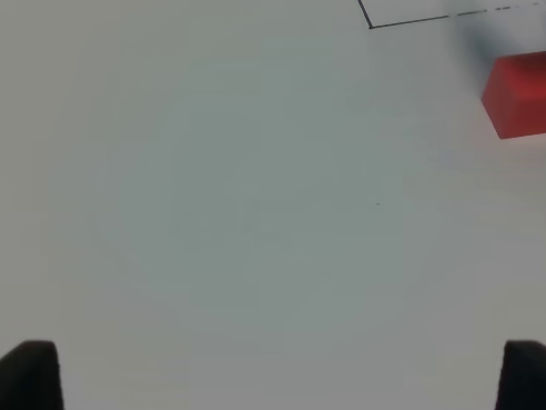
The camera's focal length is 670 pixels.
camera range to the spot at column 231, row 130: 47.0 cm
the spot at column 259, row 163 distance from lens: 44.9 cm
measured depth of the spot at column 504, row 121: 45.2 cm
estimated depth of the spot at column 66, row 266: 40.1 cm
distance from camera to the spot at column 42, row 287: 39.2 cm
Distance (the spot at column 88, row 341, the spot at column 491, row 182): 26.1 cm
